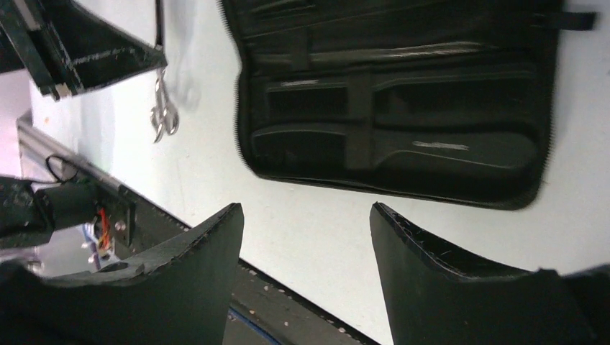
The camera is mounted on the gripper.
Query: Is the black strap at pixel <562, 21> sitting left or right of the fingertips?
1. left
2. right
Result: 2.
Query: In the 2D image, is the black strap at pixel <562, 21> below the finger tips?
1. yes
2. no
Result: 2.
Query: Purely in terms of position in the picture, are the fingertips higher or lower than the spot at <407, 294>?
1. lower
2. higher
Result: 2.
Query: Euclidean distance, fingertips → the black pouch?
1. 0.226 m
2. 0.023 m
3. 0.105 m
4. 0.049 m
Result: 3.
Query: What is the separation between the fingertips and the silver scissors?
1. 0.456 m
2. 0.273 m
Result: 2.
